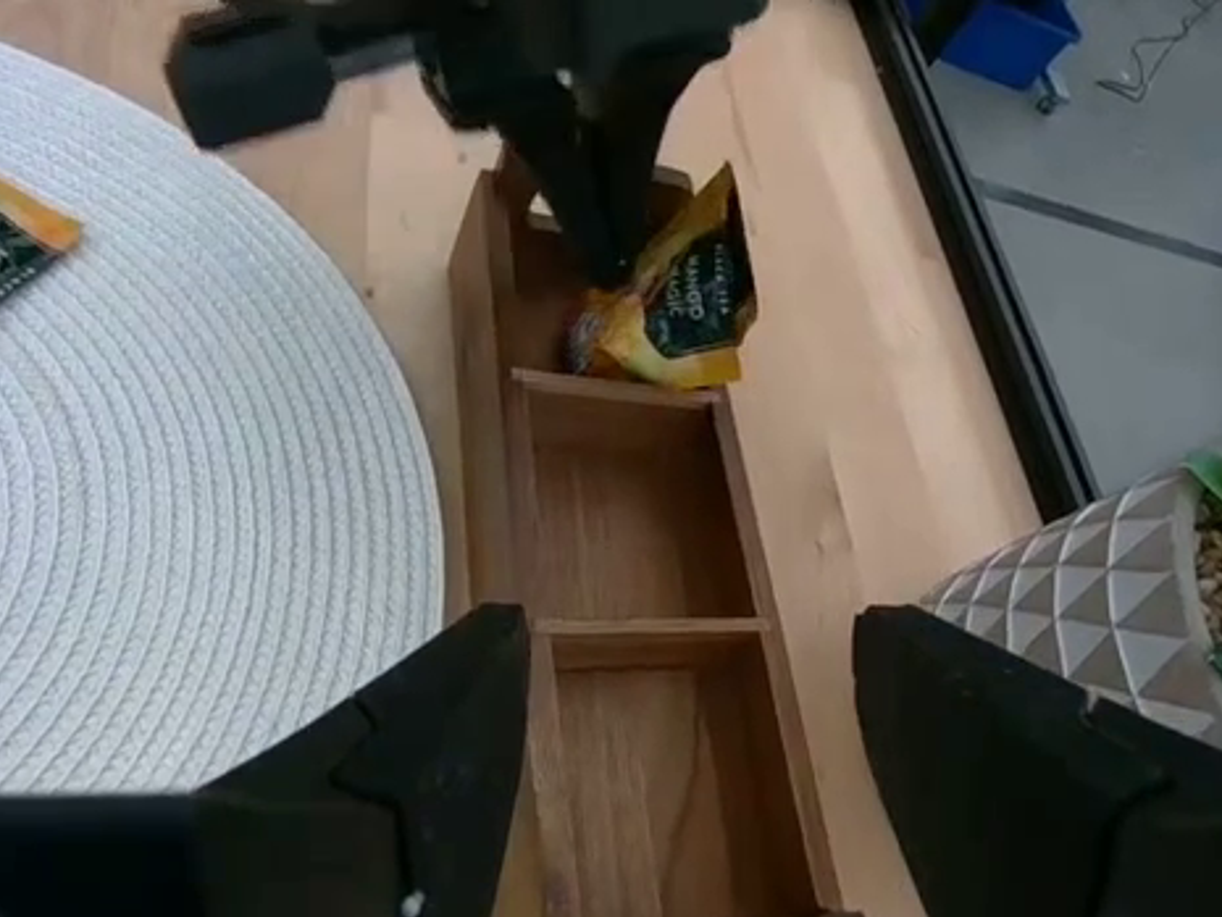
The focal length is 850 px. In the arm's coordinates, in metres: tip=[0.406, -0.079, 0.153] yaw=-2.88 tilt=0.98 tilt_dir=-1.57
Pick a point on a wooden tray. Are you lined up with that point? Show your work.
Wooden tray: pixel (608, 495)
Spot straight below the gripper: (443, 833)
Error right in the picture ≈ 0.042 m
Error up in the picture ≈ 0.110 m
Picture right, in the arm's axes = (cos(yaw), sin(yaw)) = (cos(-2.88), sin(-2.88)) = (-0.966, -0.259)
Picture up, in the arm's axes = (-sin(yaw), cos(yaw)) = (0.259, -0.966)
Move = error right · picture right + error up · picture up = 0.042 · (-0.966, -0.259) + 0.110 · (0.259, -0.966) = (-0.012, -0.117) m
Goal = tip + move = (0.406, -0.079) + (-0.012, -0.117) = (0.394, -0.196) m
Length of the move = √((-0.012)² + (-0.117)²) = 0.118 m
Lined up (within 0.02 m)? 0.118 ≥ 0.02, so no
